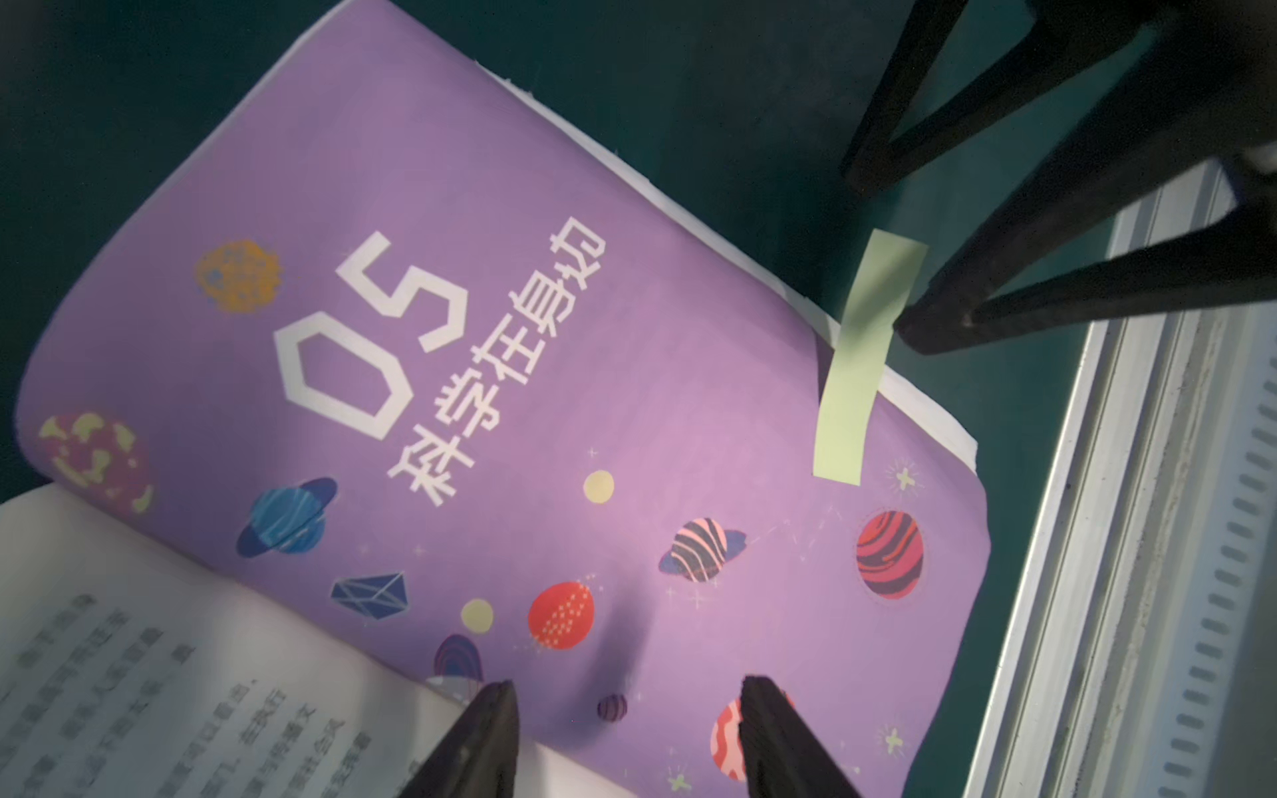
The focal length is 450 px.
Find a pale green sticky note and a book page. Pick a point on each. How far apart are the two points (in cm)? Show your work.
Pale green sticky note: pixel (893, 256), depth ≈ 15.1 cm
Book page: pixel (170, 688), depth ≈ 11.1 cm
Gap in the image plane ≈ 23.3 cm
Depth gap = 15.1 - 11.1 = 4.0 cm
Total distance = √(gap in the image plane² + depth gap²) = √(23.3² + 4.0²) = 23.6 cm
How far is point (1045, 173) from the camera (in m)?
0.08
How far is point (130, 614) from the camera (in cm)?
11.2
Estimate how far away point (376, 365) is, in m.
0.12
